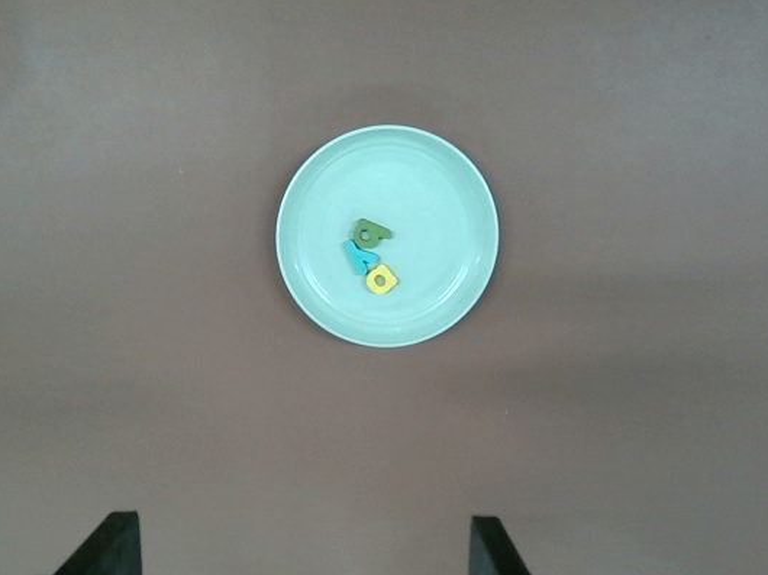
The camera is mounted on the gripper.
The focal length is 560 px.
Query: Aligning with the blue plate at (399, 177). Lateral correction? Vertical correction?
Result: Right 61 mm and up 151 mm
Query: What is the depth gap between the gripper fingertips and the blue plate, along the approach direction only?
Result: 361 mm
